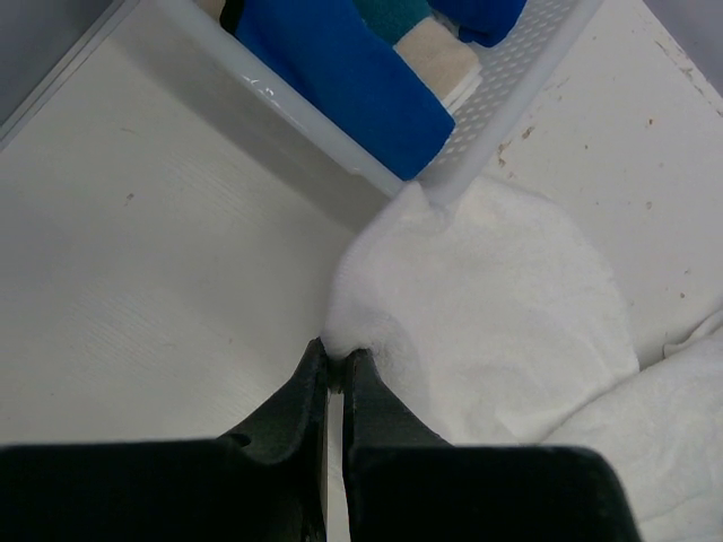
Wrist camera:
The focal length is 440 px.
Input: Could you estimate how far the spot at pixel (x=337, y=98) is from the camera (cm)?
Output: 25.1 cm.
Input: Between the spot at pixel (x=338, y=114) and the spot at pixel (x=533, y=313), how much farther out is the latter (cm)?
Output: 15.0 cm.
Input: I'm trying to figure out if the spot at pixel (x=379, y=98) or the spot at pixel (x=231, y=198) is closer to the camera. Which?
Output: The spot at pixel (x=379, y=98).
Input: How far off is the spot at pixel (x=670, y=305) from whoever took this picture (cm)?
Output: 47.2 cm.
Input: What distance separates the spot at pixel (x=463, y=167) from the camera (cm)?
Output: 28.3 cm.
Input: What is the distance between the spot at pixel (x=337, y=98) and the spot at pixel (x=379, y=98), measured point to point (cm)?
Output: 2.4 cm.
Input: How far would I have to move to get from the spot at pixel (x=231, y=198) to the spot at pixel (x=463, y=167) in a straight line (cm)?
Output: 17.9 cm.
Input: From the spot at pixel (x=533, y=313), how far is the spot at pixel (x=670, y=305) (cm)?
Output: 18.6 cm.
